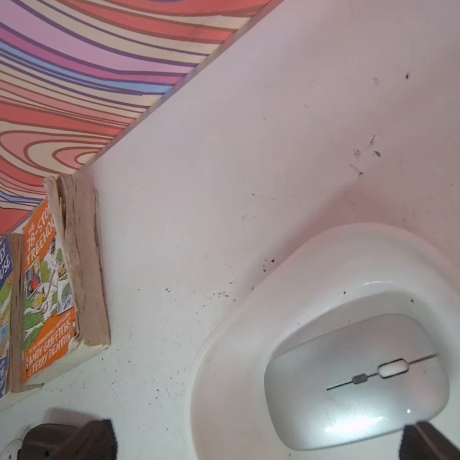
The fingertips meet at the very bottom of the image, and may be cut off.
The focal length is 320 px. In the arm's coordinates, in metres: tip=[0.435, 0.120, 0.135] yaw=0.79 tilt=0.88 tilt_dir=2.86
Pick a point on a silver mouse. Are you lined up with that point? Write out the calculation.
Silver mouse: pixel (361, 381)
Spot straight below the gripper: (353, 402)
Error right in the picture ≈ 0.005 m
Error up in the picture ≈ 0.011 m
Picture right, in the arm's axes = (cos(yaw), sin(yaw)) = (cos(0.79), sin(0.79)) = (0.704, 0.710)
Picture up, in the arm's axes = (-sin(yaw), cos(yaw)) = (-0.710, 0.704)
Move = error right × picture right + error up × picture up = 0.005 × (0.704, 0.710) + 0.011 × (-0.710, 0.704) = (-0.004, 0.011) m
New position = tip + move = (0.435, 0.120) + (-0.004, 0.011) = (0.431, 0.131) m
Length of the move = √((-0.004)² + 0.011²) = 0.012 m
Lined up (within 0.02 m)? 0.012 < 0.02, so yes
